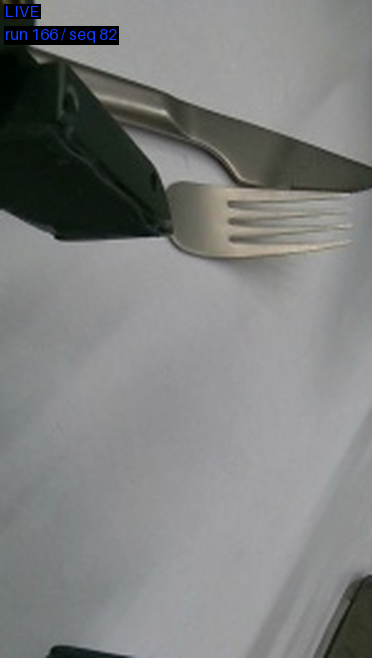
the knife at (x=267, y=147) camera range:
194 mm
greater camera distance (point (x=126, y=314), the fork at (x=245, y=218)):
The fork at (x=245, y=218)
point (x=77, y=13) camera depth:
156 mm
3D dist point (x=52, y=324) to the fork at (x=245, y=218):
80 mm
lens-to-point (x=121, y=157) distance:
77 mm
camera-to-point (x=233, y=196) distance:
183 mm
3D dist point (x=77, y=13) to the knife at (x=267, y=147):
74 mm
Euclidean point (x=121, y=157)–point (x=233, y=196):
111 mm
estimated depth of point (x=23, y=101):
64 mm
